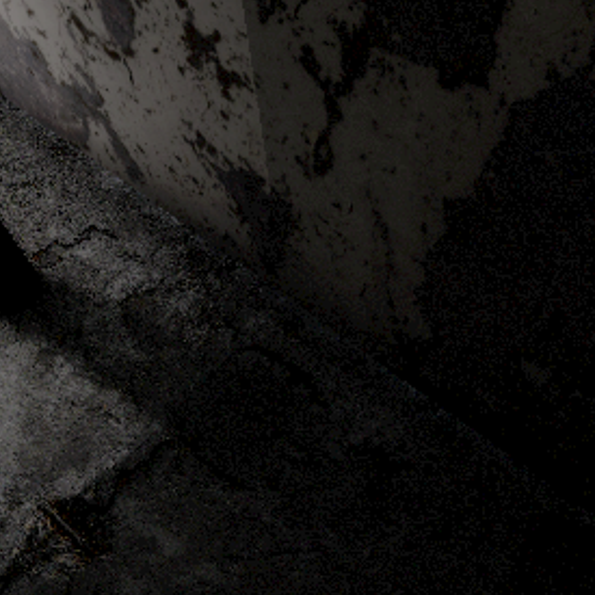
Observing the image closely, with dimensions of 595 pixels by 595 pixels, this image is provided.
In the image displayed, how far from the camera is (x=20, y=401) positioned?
6610mm

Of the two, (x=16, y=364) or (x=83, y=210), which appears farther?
(x=83, y=210)

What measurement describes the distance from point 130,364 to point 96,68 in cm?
271

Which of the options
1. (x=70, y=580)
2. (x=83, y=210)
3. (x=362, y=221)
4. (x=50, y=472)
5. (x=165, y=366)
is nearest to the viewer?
(x=362, y=221)

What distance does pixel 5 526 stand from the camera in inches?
233

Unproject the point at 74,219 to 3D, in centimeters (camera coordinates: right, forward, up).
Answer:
(-250, 780, 83)

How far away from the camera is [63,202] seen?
795 centimetres

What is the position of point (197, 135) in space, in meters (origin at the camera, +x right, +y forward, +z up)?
(-0.85, 5.96, 1.31)

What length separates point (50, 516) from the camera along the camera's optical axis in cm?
596

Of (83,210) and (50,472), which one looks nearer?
(50,472)

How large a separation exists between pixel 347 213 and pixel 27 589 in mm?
4138

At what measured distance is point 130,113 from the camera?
21.7ft

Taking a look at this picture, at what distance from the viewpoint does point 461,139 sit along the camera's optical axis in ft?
12.6

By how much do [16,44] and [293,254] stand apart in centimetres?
378

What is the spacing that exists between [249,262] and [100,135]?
214 centimetres

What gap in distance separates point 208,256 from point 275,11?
11.5 feet

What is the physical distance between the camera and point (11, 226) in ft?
25.7

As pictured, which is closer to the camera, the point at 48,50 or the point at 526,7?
the point at 526,7

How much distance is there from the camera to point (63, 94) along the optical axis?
7.45m

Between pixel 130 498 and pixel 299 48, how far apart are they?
13.0ft

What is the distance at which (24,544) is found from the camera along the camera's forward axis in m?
5.83

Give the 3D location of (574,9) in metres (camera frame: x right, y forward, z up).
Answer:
(1.08, 2.95, 1.11)

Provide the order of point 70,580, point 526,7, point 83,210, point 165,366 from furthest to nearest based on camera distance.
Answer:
1. point 83,210
2. point 165,366
3. point 70,580
4. point 526,7
